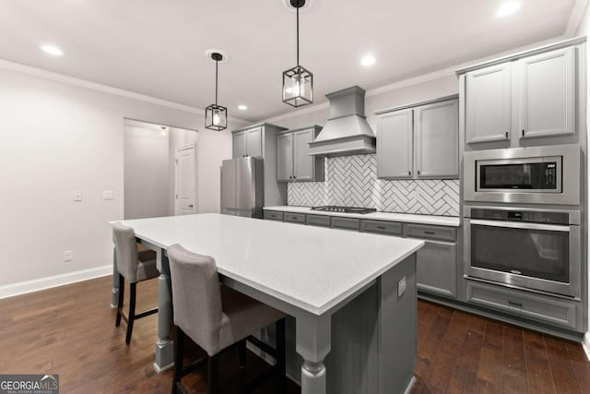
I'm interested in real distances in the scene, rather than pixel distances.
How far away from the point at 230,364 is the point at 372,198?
2.82 meters

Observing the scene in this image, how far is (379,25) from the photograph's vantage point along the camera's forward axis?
2312 millimetres

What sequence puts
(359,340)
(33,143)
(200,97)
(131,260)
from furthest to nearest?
(200,97) > (33,143) > (131,260) > (359,340)

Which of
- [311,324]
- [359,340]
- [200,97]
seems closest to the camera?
[311,324]

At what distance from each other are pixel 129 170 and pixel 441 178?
611cm

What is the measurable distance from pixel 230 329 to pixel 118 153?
3.72 metres

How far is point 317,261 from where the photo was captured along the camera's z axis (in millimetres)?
1242

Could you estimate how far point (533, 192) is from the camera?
2133 millimetres

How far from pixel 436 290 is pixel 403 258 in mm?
1787

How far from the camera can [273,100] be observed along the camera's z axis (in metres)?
4.32

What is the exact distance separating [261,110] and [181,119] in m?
1.44

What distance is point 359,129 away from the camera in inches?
135

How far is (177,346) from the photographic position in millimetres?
1451

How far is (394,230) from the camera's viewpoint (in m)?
2.97

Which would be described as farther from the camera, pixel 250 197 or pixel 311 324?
pixel 250 197

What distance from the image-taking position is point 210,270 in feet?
3.63

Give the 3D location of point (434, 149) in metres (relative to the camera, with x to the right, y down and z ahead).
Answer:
(1.61, -0.55, 2.95)

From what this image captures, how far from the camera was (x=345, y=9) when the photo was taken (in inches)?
83.0

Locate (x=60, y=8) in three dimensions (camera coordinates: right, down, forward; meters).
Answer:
(-1.90, -1.52, 2.08)

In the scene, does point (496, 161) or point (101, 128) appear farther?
point (101, 128)

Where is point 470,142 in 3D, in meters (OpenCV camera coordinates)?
(1.69, -0.52, 2.47)

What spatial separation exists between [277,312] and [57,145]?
3789mm

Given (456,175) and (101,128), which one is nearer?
(456,175)
